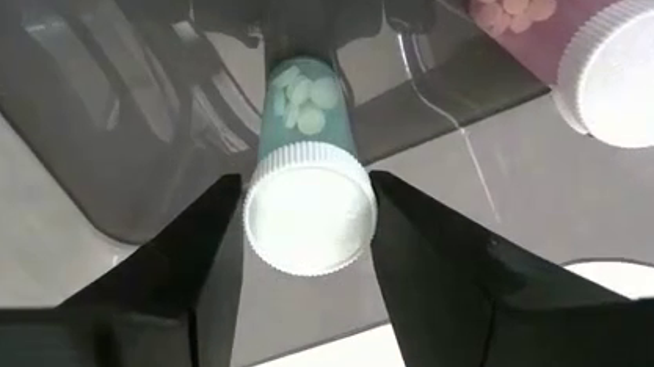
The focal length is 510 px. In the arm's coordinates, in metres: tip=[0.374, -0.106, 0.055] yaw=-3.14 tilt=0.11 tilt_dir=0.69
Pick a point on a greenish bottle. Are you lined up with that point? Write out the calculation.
Greenish bottle: at (303, 173)
Where the gripper would land: (315, 202)
Offset right in the image ≈ -0.003 m
Offset up in the image ≈ 0.015 m
Image right, in the arm's axes = (cos(yaw), sin(yaw)) = (cos(-3.14), sin(-3.14)) = (-1.000, -0.002)
Image up, in the arm's axes = (-sin(yaw), cos(yaw)) = (0.002, -1.000)
Move = offset right * image right + offset up * image up = -0.003 * (-1.000, -0.002) + 0.015 * (0.002, -1.000) = (0.003, -0.015) m
Goal = tip + move = (0.374, -0.106) + (0.003, -0.015) = (0.377, -0.121) m
Distance to move = sqrt(0.003^2 + (-0.015)^2) = 0.015 m
Lined up (within 0.02 m)? 0.015 < 0.02, so yes
